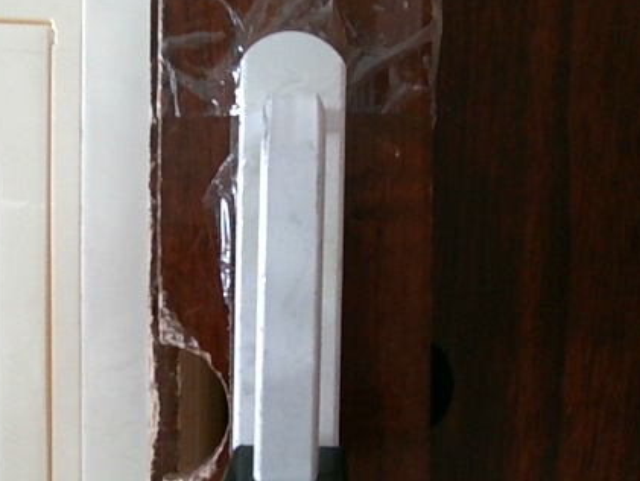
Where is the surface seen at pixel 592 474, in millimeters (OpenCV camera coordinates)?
(110, 95, 233)

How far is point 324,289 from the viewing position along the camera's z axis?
15.0 centimetres

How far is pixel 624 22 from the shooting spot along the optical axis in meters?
0.236

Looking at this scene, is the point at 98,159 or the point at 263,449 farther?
the point at 98,159

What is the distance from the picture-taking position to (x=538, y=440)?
0.232 metres

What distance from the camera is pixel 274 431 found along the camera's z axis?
0.435 feet

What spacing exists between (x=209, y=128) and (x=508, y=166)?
0.121 metres

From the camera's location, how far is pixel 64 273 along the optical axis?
23.3cm

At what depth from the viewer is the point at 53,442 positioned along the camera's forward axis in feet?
0.765

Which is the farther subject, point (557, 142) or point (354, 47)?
point (557, 142)

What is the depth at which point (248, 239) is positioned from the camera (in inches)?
6.07

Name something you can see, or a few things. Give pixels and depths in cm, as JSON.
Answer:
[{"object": "white bar handle", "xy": [286, 297], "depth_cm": 13.4}]

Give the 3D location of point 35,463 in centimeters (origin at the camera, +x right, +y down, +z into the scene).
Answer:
(-11.4, 8.9, 23.3)

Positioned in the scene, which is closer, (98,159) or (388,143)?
(388,143)

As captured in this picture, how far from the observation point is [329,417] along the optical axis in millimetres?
152

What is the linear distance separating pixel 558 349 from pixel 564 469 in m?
0.049

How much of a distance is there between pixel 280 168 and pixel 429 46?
6.8 cm

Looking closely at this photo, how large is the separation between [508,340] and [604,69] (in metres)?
0.114
